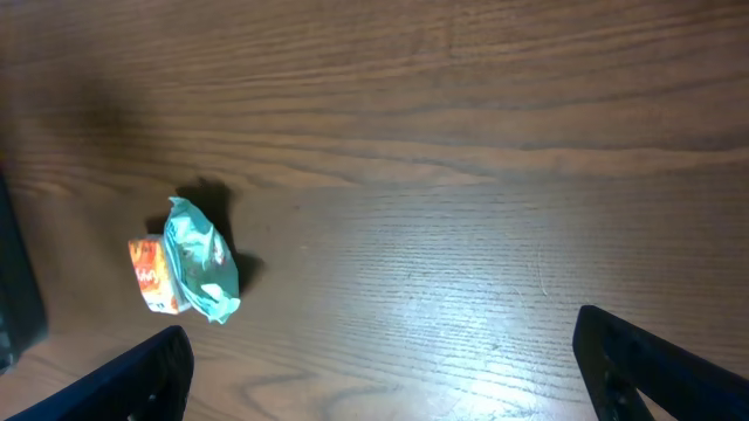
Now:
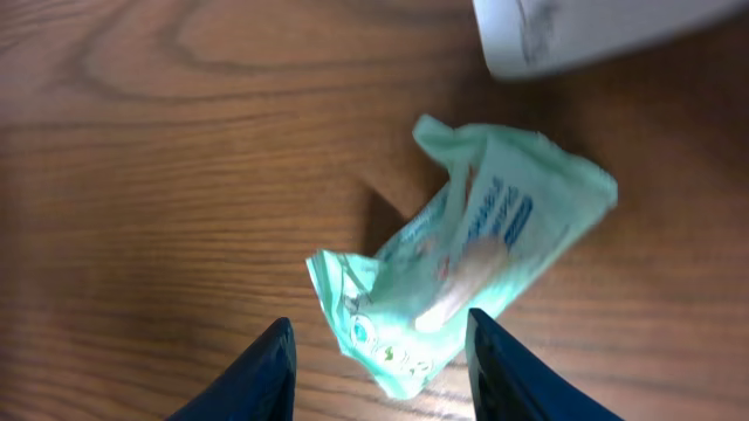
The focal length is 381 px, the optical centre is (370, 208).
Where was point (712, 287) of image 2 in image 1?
[352, 54]
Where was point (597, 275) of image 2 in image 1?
[307, 54]
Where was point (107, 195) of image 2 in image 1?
[58, 31]
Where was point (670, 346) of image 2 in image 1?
[336, 88]
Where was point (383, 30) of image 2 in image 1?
out of view
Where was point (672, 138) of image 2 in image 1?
out of view
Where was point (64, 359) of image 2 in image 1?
[57, 143]
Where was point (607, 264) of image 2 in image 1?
[311, 47]
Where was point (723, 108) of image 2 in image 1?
out of view
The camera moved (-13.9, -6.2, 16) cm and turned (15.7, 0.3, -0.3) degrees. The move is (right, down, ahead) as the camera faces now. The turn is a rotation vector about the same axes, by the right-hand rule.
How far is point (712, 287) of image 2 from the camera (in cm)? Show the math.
Same point in image 1: (352, 54)
Lens distortion: small
With the camera's turn undone = (352, 54) rotated by (-15.7, -0.3, 0.3) degrees = (352, 166)
Disparity in x = 352 - 712 = -360 px
Pixels from centre = 352 - 370 = -18 px
Depth = (focal length × move right - pixels from centre × move ahead) / disparity = (381 × (-13.9) - (-18) × 16) / (-360) = (-5295.9 - (-288)) / (-360) = -5007.9 / (-360) = 13.9 cm
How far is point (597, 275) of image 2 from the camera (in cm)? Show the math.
Same point in image 1: (307, 54)
Lens distortion: small
With the camera's turn undone = (307, 54) rotated by (-15.7, -0.3, 0.3) degrees = (310, 166)
Disparity in x = 310 - 597 = -287 px
Pixels from centre = 310 - 370 = -60 px
Depth = (focal length × move right - pixels from centre × move ahead) / disparity = (381 × (-13.9) - (-60) × 16) / (-287) = (-5295.9 - (-960)) / (-287) = -4335.9 / (-287) = 15.1 cm
